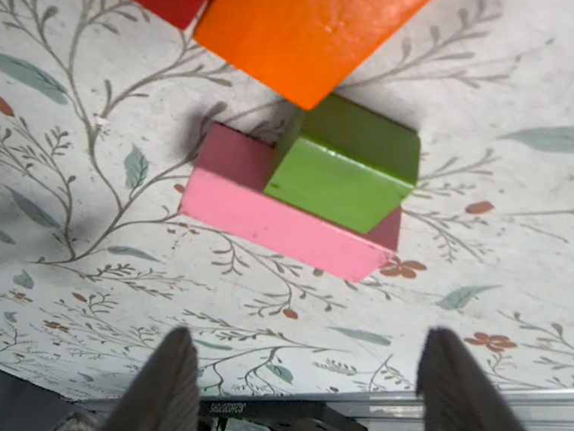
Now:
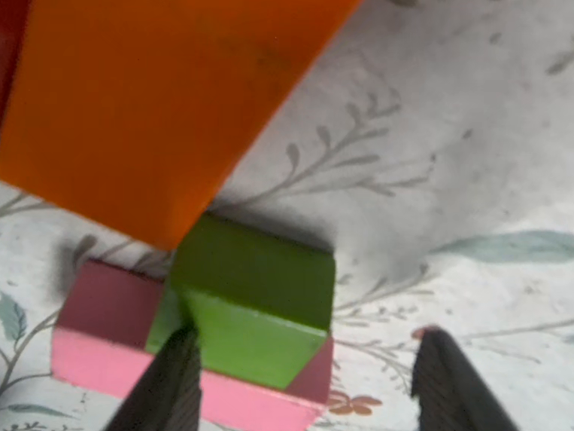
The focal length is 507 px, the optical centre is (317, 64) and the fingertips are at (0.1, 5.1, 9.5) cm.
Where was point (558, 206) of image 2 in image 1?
out of view
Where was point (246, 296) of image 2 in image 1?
[357, 153]
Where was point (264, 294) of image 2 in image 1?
[370, 154]
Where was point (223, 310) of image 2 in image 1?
[338, 161]
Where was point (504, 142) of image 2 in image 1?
out of view
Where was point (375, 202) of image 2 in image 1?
[462, 92]
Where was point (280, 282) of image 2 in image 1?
[380, 148]
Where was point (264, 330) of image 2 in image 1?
[366, 181]
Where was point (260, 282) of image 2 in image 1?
[366, 146]
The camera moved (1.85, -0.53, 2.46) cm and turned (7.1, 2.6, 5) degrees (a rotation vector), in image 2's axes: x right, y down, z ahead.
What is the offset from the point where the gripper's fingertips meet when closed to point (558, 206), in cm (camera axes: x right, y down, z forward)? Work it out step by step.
In image 1: out of view, so can't triangulate
Depth ~ 8.6 cm
Right of the camera ~ 4.1 cm
Down from the camera ~ 2.2 cm
Offset = (right, down, depth) - fingertips = (4.1, 2.2, 8.6) - (0.1, 5.1, 9.5) = (4.0, -2.9, -0.9) cm
Would closing now pinch that exact spot? no
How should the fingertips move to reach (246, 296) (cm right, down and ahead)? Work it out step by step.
In image 1: (357, 153)
Lens distortion: small
Corrected for the turn = (357, 153) rotated by (-7.1, -2.6, -5) degrees = (345, 216)
Disparity in x = 345 - 246 = 99 px
Pixels from centre = 345 - 317 = 28 px
Depth = (focal length * move right - pixels from centre * move ahead) / disparity = (507 * 1.85 - 28 * 2.46) / 99 = (937.95 - 68.88) / 99 = 869.07 / 99 = 8.8 cm
Right of the camera ~ -1.2 cm
Down from the camera ~ 3.7 cm
Offset = (right, down, depth) - fingertips = (-1.2, 3.7, 8.8) - (0.1, 5.1, 9.5) = (-1.3, -1.4, -0.7) cm
Would closing now pinch that exact spot? maybe
